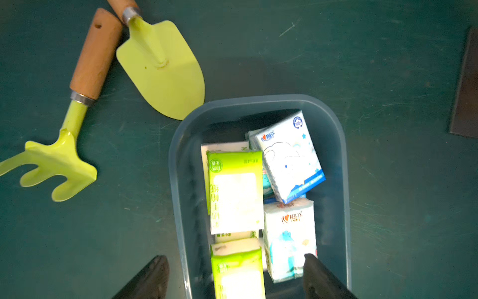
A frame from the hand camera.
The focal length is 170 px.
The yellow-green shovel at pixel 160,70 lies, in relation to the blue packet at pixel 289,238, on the left side of it in the image.
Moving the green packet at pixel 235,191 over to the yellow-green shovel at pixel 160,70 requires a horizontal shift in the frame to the left.
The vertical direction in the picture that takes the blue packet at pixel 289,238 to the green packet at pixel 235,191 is up.
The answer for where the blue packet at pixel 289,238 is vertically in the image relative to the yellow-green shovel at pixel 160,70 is down.
